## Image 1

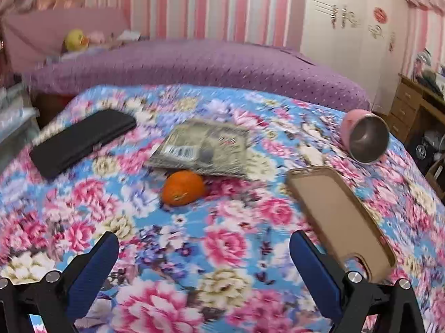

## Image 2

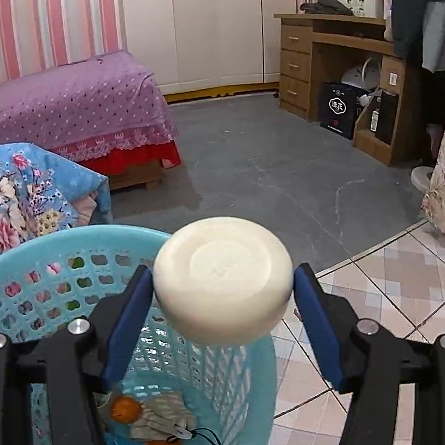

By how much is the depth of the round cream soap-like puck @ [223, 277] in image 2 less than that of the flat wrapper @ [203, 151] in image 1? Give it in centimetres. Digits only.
10.2
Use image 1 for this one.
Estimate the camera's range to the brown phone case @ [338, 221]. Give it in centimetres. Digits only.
16.9
